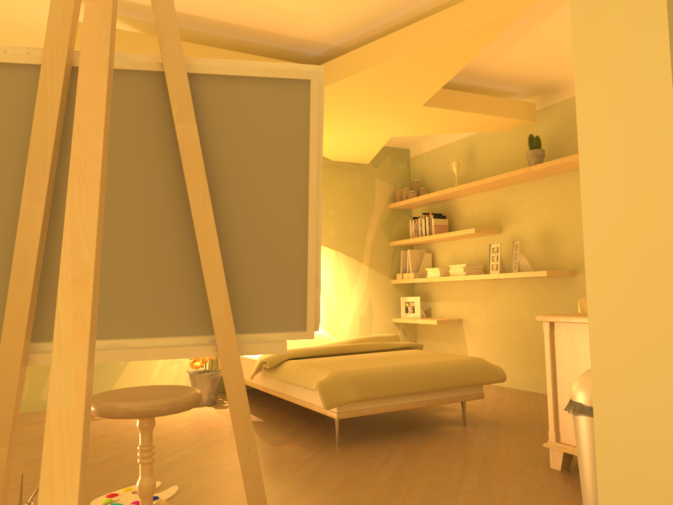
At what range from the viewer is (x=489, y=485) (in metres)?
2.54

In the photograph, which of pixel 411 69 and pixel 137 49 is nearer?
pixel 137 49

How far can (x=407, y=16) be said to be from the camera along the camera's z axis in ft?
10.8

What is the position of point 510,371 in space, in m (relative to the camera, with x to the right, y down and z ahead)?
(1.50, 1.02, 5.01)

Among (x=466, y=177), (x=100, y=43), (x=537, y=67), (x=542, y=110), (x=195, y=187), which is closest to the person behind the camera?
(x=100, y=43)

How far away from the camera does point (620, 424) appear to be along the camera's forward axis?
1855 mm

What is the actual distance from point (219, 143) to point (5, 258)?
58cm

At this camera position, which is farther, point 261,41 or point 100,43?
point 261,41

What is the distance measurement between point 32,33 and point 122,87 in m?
2.51

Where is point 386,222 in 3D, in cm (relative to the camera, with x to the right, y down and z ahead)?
(52, -32, 615)

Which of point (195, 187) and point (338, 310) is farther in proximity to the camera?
point (338, 310)

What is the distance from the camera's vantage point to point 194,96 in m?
1.43

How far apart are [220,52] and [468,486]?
2.67 meters

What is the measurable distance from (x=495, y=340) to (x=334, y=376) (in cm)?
248

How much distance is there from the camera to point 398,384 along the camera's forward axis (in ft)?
10.8

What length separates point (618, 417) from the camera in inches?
73.3

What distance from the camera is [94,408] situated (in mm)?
1736

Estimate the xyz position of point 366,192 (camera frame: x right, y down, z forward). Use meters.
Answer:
(0.31, -0.63, 6.06)

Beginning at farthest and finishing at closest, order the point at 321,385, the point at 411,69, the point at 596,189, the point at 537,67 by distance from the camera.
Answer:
1. the point at 537,67
2. the point at 411,69
3. the point at 321,385
4. the point at 596,189

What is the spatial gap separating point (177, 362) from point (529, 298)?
3038 mm

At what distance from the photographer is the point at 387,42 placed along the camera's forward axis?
330 cm

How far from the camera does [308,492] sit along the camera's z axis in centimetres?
251

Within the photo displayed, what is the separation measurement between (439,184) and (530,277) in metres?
1.73
